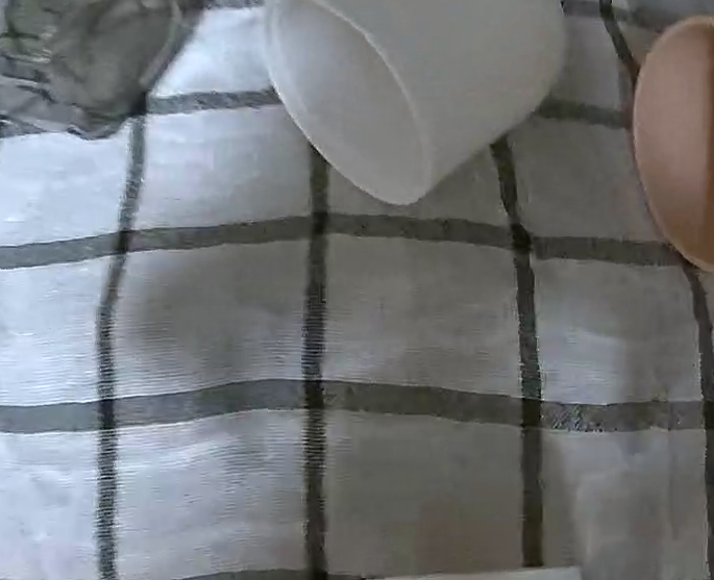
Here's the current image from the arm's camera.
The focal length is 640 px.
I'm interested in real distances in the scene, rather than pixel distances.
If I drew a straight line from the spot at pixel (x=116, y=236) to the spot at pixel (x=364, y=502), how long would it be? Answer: 0.111 m
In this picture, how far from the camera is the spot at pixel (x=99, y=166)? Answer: 0.201 m
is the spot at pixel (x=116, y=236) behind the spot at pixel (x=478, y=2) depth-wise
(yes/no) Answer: yes
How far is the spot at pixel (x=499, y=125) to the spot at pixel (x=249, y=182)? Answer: 0.077 m
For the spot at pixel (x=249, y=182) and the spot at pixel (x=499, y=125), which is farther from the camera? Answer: the spot at pixel (x=249, y=182)
